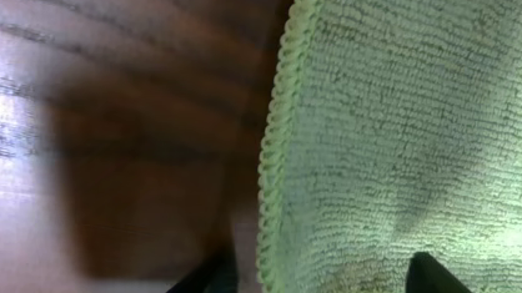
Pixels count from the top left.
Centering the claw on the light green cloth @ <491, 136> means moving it four centimetres to the right and three centimetres up.
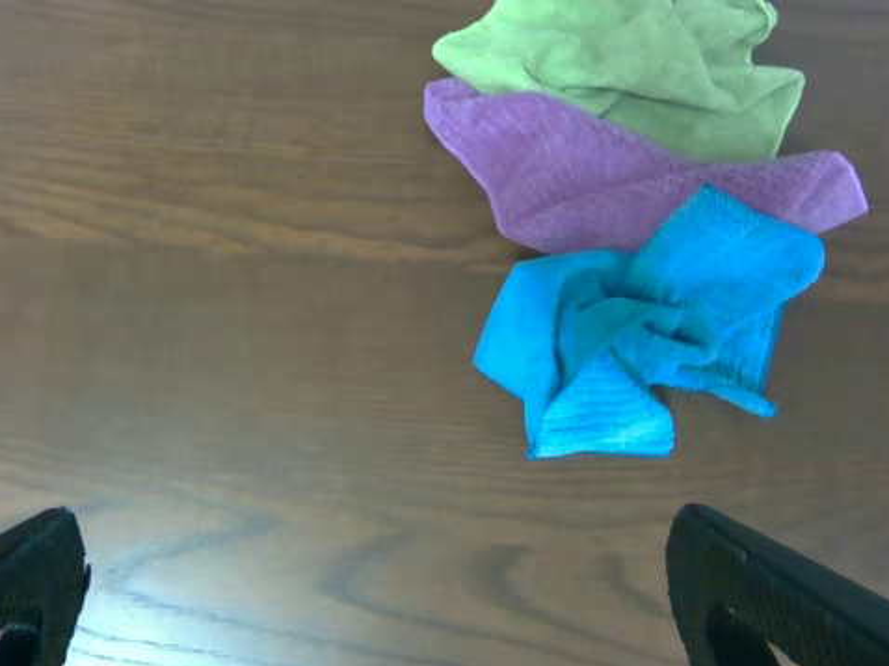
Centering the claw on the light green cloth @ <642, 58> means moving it eighteen centimetres to the right and seven centimetres up.
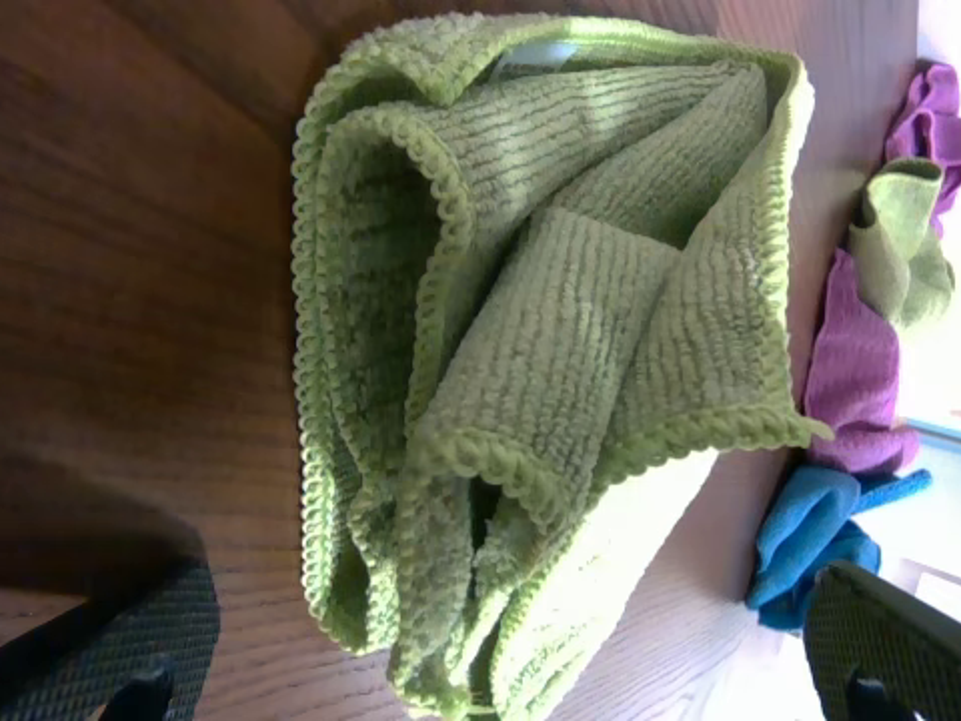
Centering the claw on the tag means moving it one centimetre to the right and seven centimetres up.
